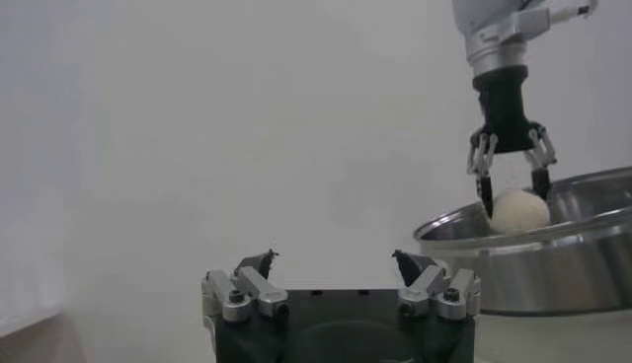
- I want the one farther from the camera, the held baozi at <519, 211> or point <62, 235>.
- point <62, 235>
- I want the one farther from the camera, point <478, 169> or point <198, 260>.
- point <198, 260>
- Depth reading at point <188, 291> in inches?
- approx. 23.1 inches
- How far does the camera sit from point <446, 130> in inches?
- approx. 20.9 inches
- Between the held baozi at <519, 211> and point <188, 291>, how far is it in inches?
- approx. 21.5 inches
- How much distance separates the camera from point <449, 78> in inches?
- approx. 20.6 inches
- What's the z-distance of point <311, 254> from the camera in inches?
- approx. 22.3 inches
